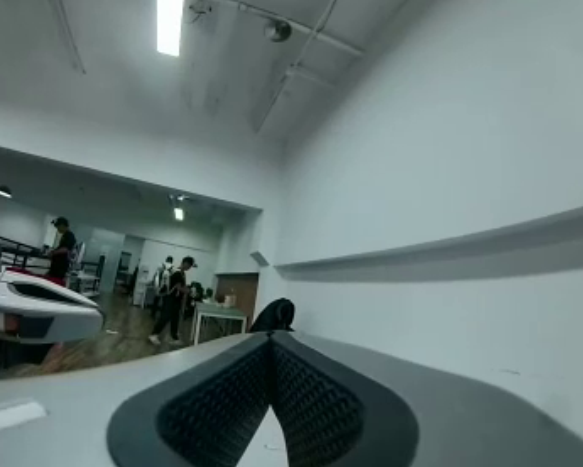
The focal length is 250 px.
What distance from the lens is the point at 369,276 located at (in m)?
1.625

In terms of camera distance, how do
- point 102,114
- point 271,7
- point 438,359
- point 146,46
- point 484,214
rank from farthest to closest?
point 102,114 > point 146,46 > point 271,7 > point 438,359 > point 484,214

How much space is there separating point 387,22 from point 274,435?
2507mm

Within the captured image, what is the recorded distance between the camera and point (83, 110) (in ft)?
7.772

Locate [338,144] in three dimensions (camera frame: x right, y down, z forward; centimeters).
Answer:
(39.4, -72.3, 197.6)

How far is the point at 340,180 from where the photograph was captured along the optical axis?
73.45 inches

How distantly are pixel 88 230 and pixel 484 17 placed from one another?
23.255 ft

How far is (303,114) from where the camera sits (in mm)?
2784

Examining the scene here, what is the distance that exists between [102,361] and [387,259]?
135.97 inches

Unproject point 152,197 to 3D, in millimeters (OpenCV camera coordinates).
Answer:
(-3257, -815, 5410)

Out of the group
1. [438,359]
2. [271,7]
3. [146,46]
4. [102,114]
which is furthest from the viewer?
[102,114]

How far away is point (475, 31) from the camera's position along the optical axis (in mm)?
818

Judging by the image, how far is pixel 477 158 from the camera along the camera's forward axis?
2.806 feet

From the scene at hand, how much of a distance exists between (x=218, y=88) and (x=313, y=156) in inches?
55.82

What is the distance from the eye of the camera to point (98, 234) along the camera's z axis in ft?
16.487

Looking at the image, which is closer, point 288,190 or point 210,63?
point 210,63

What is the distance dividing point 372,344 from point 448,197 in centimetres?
96.8

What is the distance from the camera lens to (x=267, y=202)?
3.204 m

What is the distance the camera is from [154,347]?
11.976ft

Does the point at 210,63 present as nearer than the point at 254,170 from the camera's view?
Yes

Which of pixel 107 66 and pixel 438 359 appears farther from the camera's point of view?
pixel 107 66

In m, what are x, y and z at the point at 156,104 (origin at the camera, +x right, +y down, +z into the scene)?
(-1.759, -1.662, 2.770)

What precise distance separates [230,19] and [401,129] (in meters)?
1.694
